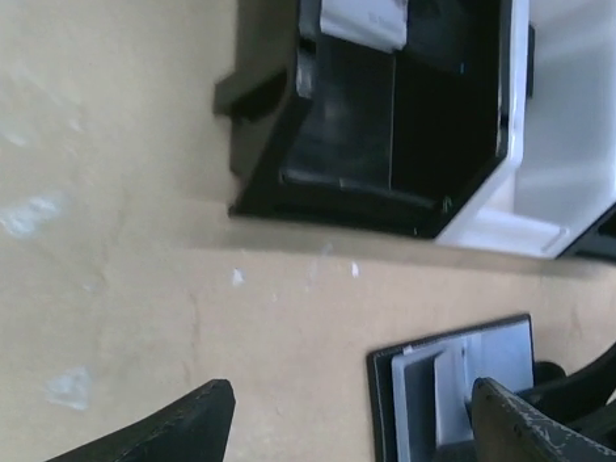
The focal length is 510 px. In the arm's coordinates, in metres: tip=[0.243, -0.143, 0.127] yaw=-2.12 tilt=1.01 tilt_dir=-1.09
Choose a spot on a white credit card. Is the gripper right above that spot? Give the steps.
White credit card: at (362, 13)
Where the gripper would land: (199, 353)
Gap right in the picture ≈ 0.082 m
Gap up in the picture ≈ 0.179 m
Picture right, in the arm's axes = (cos(yaw), sin(yaw)) = (cos(-2.12), sin(-2.12)) = (-0.522, -0.853)
Picture up, in the arm's axes = (-sin(yaw), cos(yaw)) = (0.853, -0.522)
Move = gap right * picture right + gap up * picture up = 0.082 * (-0.522, -0.853) + 0.179 * (0.853, -0.522) = (0.110, -0.163) m
New position = tip + move = (0.243, -0.143) + (0.110, -0.163) = (0.353, -0.306) m
Distance to move = sqrt(0.110^2 + (-0.163)^2) = 0.197 m
Lined up (within 0.02 m)? 0.197 >= 0.02, so no
